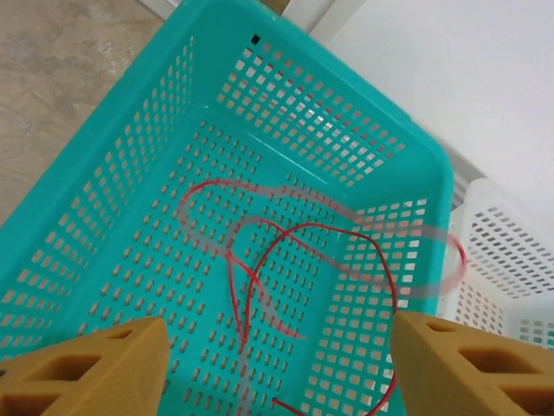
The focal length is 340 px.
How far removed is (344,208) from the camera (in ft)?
1.195

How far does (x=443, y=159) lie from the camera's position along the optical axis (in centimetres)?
30.3

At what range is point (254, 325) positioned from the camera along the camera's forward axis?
29.0cm

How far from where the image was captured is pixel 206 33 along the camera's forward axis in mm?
244

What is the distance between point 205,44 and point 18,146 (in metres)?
0.161

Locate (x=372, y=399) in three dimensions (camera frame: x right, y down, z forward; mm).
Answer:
(71, 138, 238)

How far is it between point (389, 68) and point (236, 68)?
0.205 meters

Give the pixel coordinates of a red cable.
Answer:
[287,231]

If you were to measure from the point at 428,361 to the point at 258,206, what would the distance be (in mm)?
256

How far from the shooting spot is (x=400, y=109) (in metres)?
0.293

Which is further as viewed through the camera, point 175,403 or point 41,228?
point 175,403

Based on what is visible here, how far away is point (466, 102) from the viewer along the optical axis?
38.6cm

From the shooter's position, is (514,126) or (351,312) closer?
(351,312)

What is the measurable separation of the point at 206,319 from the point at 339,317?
11.7cm

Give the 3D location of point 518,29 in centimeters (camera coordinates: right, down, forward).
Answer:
(22.6, -16.2, 30.7)

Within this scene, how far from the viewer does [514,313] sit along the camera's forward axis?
0.438 m

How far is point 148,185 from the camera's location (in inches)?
10.93

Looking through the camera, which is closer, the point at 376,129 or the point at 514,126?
the point at 376,129
